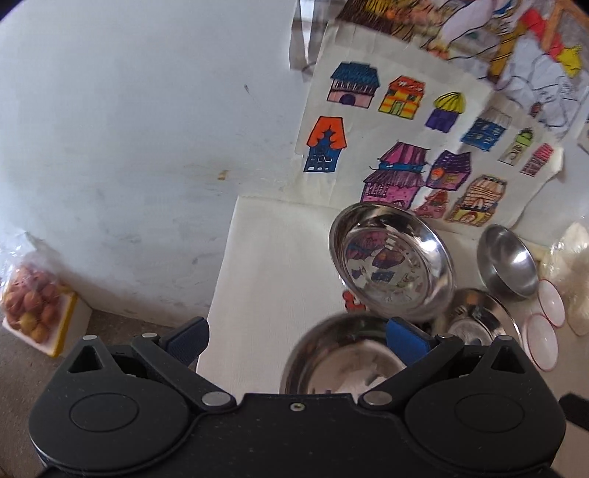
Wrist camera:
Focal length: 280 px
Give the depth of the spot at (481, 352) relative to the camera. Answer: The distance between the lens and the spot at (481, 352) is 7.9 cm.
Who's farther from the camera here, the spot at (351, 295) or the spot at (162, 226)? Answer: Given the spot at (351, 295) and the spot at (162, 226), the farther one from the lens is the spot at (162, 226).
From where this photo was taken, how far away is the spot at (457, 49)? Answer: Along the camera's viewing axis, the spot at (457, 49) is 17.7 cm out.
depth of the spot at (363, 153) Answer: In camera coordinates, the spot at (363, 153) has a depth of 29.7 cm.
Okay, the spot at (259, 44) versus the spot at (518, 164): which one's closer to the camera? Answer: Comparing the spot at (259, 44) and the spot at (518, 164), the smaller distance from the camera belongs to the spot at (259, 44).
